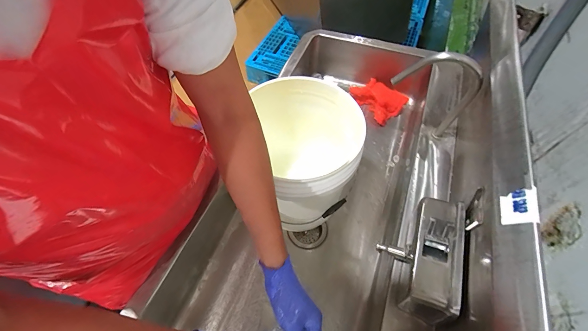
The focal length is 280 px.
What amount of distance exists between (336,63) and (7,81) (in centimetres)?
107.8

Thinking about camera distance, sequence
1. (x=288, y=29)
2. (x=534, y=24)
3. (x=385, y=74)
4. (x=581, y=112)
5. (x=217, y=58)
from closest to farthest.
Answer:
1. (x=217, y=58)
2. (x=581, y=112)
3. (x=534, y=24)
4. (x=385, y=74)
5. (x=288, y=29)

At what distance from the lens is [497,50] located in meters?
0.606

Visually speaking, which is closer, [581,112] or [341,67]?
[581,112]

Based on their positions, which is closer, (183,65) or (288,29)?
(183,65)

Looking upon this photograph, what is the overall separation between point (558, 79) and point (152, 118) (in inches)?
29.48

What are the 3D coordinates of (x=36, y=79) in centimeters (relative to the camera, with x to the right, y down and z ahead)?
(-16.3, -5.4, 17.8)

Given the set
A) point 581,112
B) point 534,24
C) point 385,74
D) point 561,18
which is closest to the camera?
point 581,112

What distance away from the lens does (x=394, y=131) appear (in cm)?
102.5

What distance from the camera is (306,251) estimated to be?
778mm

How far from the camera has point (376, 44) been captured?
3.283ft

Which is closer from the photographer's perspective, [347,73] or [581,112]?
[581,112]

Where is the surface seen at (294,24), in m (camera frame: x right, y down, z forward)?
(0.006, -1.227, 2.453)

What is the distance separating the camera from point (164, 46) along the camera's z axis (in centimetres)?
28.6

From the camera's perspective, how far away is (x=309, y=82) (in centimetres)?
69.4

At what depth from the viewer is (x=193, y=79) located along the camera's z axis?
337 mm

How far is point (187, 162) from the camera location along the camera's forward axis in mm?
392

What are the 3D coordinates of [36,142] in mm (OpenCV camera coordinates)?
(-183, -16, 200)

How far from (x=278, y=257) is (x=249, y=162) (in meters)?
0.160

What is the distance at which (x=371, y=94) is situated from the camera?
104.5 cm

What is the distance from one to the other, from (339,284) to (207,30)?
67.2 cm

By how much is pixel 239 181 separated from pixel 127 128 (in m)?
0.186

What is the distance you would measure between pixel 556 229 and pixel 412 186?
0.268m
